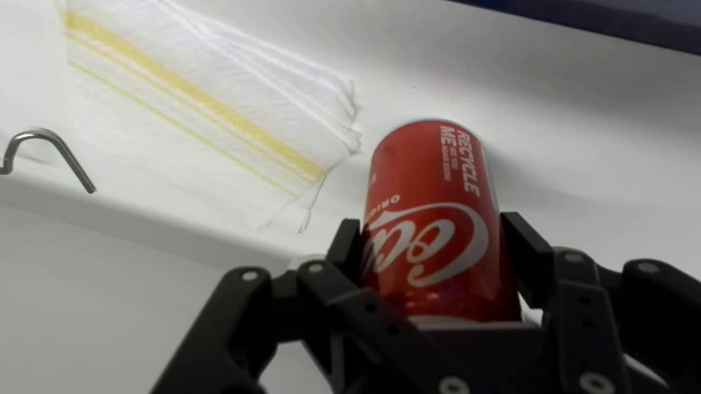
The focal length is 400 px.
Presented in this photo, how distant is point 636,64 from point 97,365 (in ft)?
1.415

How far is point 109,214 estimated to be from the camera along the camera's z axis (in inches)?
14.79

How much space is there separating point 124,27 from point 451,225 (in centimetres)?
17.6

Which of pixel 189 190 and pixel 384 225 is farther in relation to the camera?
pixel 189 190

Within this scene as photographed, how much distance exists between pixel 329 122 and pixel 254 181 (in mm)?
88

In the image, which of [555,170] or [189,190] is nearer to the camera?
[555,170]

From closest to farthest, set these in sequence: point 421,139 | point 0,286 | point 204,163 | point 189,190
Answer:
point 421,139
point 204,163
point 189,190
point 0,286

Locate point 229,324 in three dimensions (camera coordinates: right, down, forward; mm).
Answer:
(-30, 32, 95)

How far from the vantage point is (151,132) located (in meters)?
0.251

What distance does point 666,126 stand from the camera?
156 mm

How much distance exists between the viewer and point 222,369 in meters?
0.082

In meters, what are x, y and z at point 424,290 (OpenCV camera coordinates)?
(0.022, 0.031, 0.124)

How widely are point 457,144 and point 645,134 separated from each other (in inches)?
2.92

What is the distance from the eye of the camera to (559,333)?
0.083 meters

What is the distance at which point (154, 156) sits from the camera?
27.3 centimetres

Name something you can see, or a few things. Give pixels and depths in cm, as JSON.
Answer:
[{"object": "striped sheet", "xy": [191, 117], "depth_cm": 22.8}, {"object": "can", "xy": [430, 213], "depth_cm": 14.2}]

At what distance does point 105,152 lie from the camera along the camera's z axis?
288 millimetres

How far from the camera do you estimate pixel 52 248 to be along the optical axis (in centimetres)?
40.2
